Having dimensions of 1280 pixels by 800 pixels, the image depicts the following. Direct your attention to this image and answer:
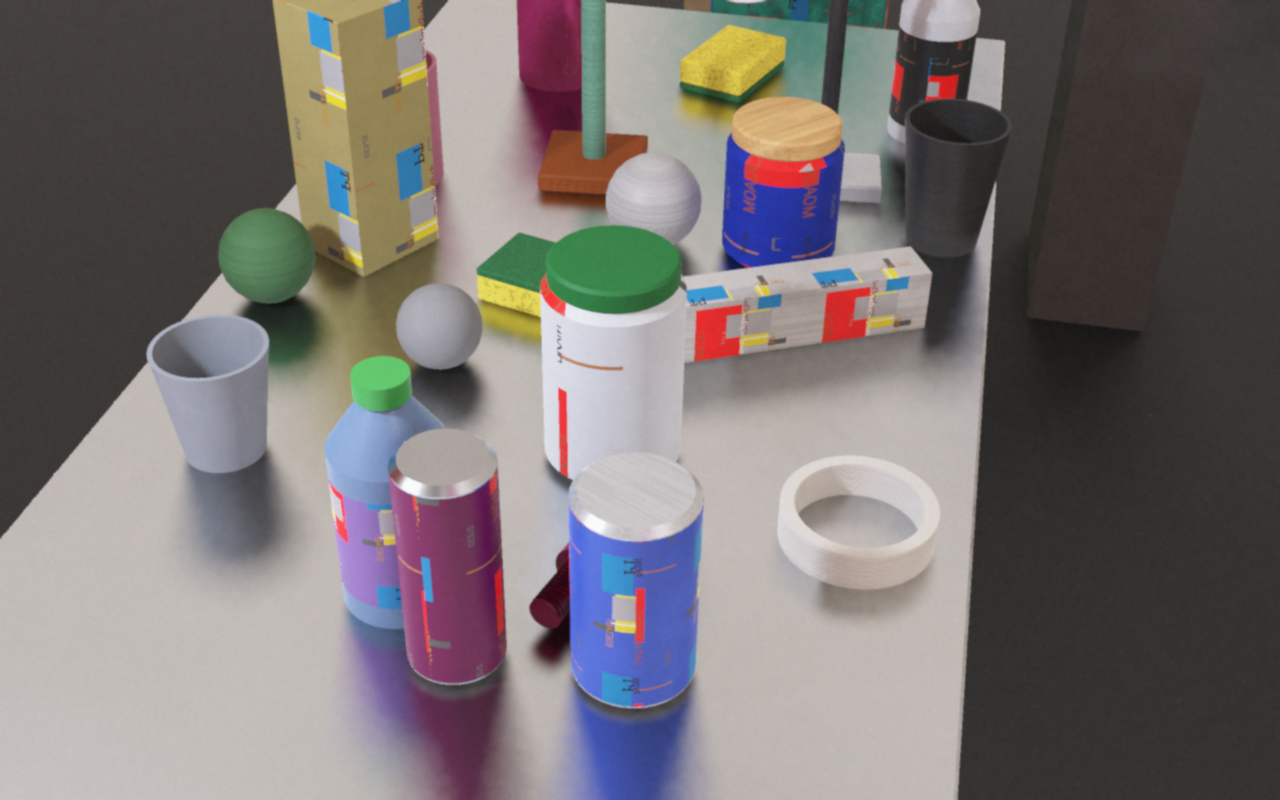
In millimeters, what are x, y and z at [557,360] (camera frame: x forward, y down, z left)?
(905, -23, 48)

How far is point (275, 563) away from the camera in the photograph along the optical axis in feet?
2.93

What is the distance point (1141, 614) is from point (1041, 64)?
169.5 cm

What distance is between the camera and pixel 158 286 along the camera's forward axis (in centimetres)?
255.8

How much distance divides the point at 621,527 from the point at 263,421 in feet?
1.04

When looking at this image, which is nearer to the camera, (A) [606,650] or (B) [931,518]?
(A) [606,650]

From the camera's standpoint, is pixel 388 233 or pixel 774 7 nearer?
pixel 388 233

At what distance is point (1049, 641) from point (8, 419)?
4.860ft

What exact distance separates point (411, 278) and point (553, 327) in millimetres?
280

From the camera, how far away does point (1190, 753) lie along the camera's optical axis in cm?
178.0

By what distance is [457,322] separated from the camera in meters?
1.02

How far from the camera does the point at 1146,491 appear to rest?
7.096ft

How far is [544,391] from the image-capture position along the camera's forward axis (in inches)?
37.02

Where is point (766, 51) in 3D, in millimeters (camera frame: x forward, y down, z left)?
(1416, -316, -115)

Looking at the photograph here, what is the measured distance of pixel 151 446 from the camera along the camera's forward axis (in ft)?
3.21

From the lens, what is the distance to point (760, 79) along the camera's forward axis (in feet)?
4.66

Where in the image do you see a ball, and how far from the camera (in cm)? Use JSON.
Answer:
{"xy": [655, 196], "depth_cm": 113.5}

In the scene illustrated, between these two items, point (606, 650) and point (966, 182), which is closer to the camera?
point (606, 650)
